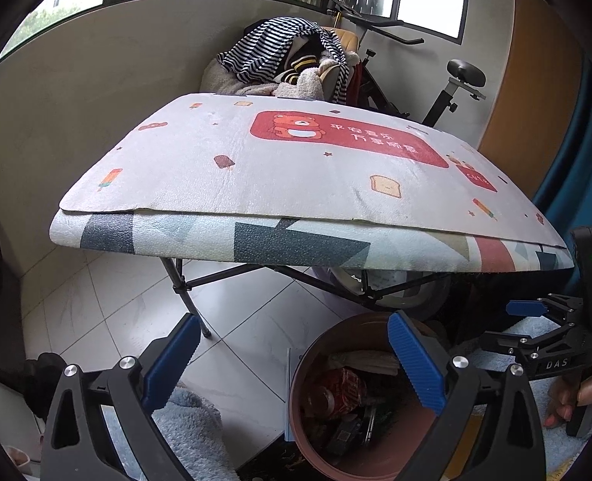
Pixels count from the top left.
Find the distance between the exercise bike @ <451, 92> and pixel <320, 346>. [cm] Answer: About 120.6 cm.
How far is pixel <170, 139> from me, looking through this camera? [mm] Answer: About 314 mm.
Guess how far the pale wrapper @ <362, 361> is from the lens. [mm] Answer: About 360 mm.
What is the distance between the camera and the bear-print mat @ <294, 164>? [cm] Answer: About 27.9 cm.
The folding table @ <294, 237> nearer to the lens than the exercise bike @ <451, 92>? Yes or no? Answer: Yes.
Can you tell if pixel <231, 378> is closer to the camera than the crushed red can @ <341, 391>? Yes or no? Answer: No.
